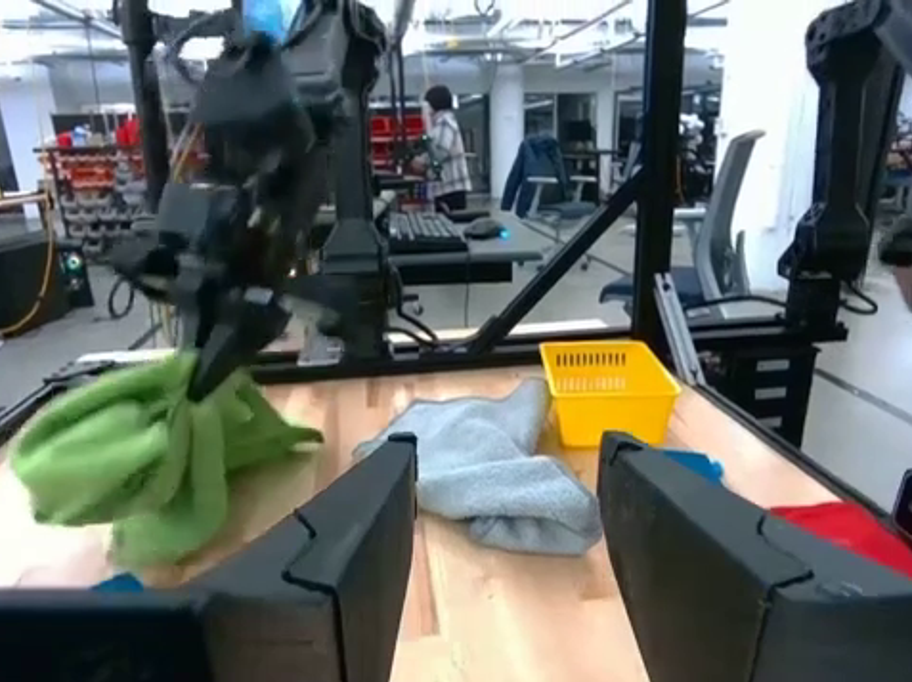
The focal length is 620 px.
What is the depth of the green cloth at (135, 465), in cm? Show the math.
True span ≈ 14.8 cm
Endpoints: (70, 524), (239, 372)
Span in the image = √((239 − 70)² + (524 − 372)²) = 227 px
Distance from the camera = focal length × true span / span in the image = 620 × 14.8 / 227 = 40.4 cm
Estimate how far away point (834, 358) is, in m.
3.235
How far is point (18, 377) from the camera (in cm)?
321.9
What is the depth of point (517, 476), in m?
0.438
